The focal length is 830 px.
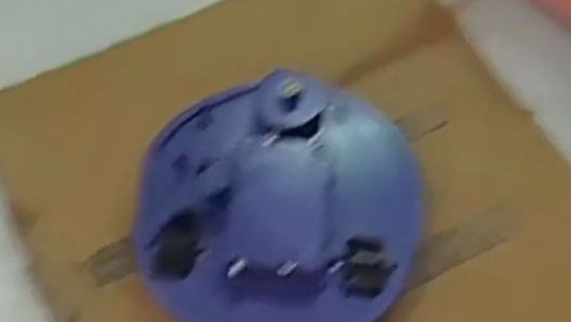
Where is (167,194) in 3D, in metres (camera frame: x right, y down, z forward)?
(-0.046, 0.013, 0.326)

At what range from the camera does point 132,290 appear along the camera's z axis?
31.4 cm

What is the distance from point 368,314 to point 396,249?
2.7cm

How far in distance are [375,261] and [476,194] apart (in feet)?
0.181

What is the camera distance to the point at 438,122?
357mm

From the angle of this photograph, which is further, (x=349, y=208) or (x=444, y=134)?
(x=444, y=134)

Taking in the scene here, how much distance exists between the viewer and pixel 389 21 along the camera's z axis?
37.6cm

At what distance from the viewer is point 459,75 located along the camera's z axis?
0.368 m

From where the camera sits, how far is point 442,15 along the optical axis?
0.377 m

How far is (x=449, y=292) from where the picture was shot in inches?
12.57

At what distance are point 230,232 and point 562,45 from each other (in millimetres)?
173

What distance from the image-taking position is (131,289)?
31.4cm

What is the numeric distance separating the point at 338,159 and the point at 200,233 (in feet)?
0.197

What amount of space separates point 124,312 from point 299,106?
0.103 metres

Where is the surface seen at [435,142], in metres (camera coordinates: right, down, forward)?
(0.063, -0.008, 0.350)

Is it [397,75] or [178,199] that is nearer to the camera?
[178,199]

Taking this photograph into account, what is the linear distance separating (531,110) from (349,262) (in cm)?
11.8

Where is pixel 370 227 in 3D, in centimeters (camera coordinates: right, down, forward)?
(3.2, 2.5, 31.8)

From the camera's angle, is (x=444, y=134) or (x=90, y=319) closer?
(x=90, y=319)

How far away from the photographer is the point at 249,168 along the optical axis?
0.319 metres

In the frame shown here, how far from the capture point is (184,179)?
12.88 inches
